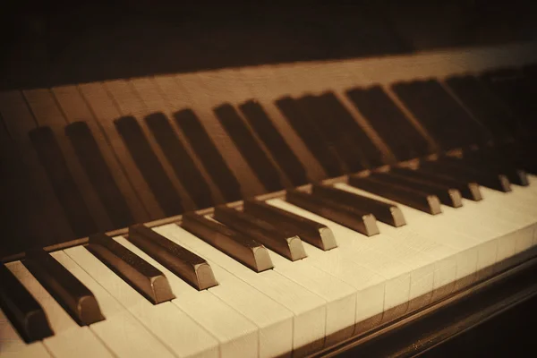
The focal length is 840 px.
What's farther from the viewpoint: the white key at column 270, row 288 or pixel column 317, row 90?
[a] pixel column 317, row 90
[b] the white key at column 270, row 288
[a]
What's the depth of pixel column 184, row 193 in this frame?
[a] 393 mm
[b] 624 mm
[b]
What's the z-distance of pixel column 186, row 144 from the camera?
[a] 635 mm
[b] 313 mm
[a]
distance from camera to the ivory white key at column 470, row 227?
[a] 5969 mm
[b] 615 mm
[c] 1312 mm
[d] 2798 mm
[b]
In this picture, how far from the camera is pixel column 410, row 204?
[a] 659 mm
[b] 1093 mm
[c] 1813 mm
[a]
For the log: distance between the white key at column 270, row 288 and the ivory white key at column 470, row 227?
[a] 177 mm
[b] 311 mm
[a]
